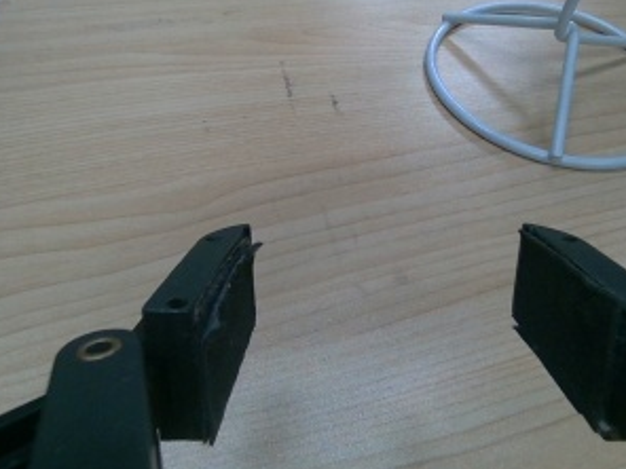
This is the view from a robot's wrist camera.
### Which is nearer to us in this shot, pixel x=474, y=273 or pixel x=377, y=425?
pixel x=377, y=425

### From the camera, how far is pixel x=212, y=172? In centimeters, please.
20.2 cm

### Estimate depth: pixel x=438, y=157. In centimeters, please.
20.8 cm

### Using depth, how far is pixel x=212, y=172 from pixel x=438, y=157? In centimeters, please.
10.2 cm

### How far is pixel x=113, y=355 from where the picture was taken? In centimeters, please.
6.6 cm

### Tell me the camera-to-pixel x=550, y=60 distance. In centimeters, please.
25.0 cm

